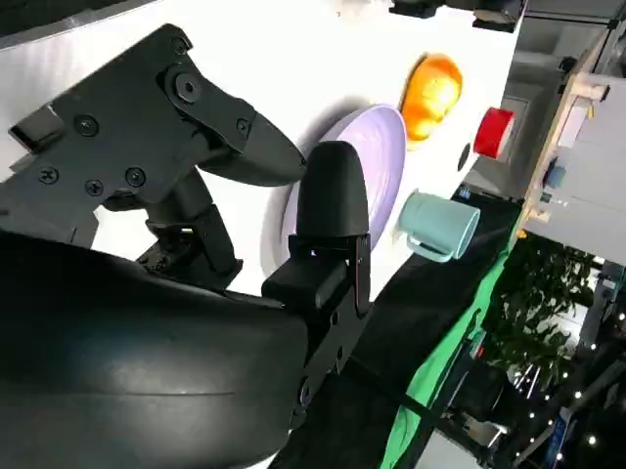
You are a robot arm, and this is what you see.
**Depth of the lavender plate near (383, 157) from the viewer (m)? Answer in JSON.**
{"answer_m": 0.408}

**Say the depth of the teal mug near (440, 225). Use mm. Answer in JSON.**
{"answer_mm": 539}

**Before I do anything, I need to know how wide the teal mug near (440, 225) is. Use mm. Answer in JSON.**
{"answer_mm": 113}

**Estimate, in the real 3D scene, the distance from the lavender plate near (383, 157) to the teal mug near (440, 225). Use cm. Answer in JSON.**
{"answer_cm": 18.0}

